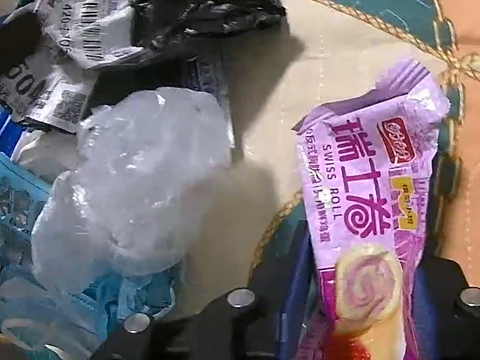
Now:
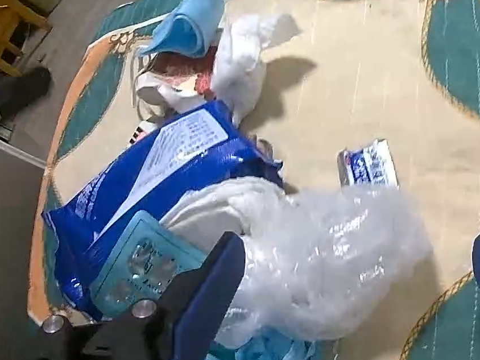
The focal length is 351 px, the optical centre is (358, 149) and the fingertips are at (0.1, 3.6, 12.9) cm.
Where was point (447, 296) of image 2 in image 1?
[287, 209]
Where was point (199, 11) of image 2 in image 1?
out of view
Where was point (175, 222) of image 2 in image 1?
[20, 158]
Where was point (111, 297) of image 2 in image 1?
out of view
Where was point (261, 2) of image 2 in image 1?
out of view
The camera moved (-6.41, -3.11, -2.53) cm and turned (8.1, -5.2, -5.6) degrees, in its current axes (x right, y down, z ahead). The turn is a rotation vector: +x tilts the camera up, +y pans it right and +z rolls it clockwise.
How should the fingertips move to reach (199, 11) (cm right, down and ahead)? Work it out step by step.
Same point in image 1: out of view, so can't triangulate
Estimated depth ≈ 21.1 cm
Right of the camera ≈ -11.0 cm
Down from the camera ≈ -9.6 cm
Offset = (right, down, depth) - fingertips = (-11.0, -9.6, 21.1) - (0.1, 3.6, 12.9) = (-11.1, -13.2, 8.2) cm
Between the fingers? no
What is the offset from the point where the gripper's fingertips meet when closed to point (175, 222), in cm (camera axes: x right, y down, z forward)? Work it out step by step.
Same point in image 1: (20, 158)
Lens distortion: too large to triangulate
Estimated depth ≈ 14.9 cm
Right of the camera ≈ -8.8 cm
Down from the camera ≈ 3.5 cm
Offset = (right, down, depth) - fingertips = (-8.8, 3.5, 14.9) - (0.1, 3.6, 12.9) = (-8.9, -0.1, 2.0) cm
Between the fingers? no
